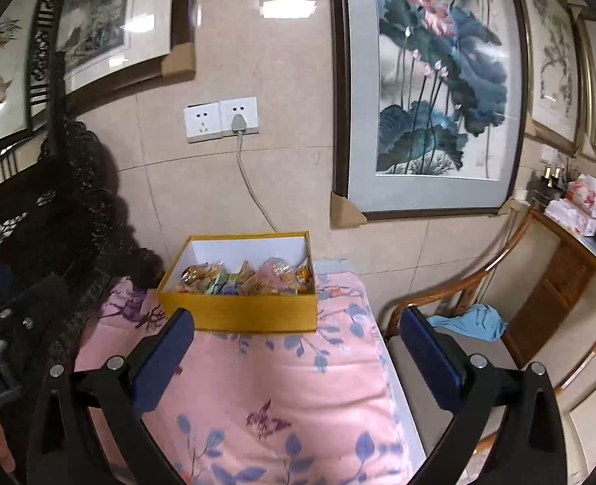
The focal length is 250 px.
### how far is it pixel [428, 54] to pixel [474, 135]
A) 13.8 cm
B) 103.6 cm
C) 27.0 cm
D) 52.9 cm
C

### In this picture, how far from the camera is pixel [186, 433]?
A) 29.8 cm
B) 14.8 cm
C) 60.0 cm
A

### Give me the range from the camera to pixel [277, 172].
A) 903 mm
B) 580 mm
B

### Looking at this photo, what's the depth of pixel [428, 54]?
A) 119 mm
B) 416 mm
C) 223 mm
B

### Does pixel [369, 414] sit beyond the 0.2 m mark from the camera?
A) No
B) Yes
B

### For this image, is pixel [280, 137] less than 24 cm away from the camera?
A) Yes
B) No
B

